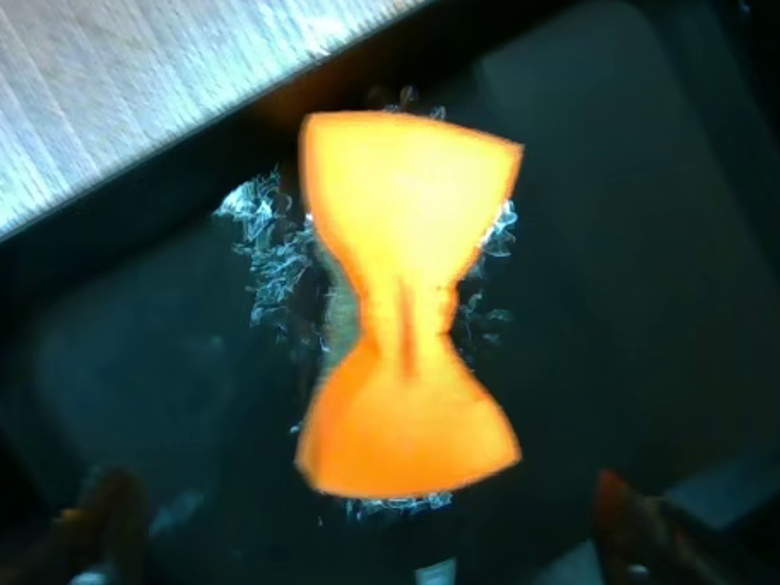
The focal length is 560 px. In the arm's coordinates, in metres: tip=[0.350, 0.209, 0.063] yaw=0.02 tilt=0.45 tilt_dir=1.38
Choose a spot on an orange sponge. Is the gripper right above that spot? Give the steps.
Orange sponge: pixel (407, 437)
Spot straight below the gripper: (349, 444)
Error right in the image: about 0.014 m
Error up in the image: about 0.002 m
Image right, in the arm's axes = (cos(yaw), sin(yaw)) = (cos(0.02), sin(0.02)) = (1.000, 0.020)
Image up, in the arm's axes = (-sin(yaw), cos(yaw)) = (-0.020, 1.000)
Move = error right * image right + error up * image up = 0.014 * (1.000, 0.020) + 0.002 * (-0.020, 1.000) = (0.014, 0.002) m
Goal = tip + move = (0.350, 0.209) + (0.014, 0.002) = (0.364, 0.211) m
Distance to move = sqrt(0.014^2 + 0.002^2) = 0.014 m
Lined up (within 0.02 m)? 0.014 < 0.02, so yes
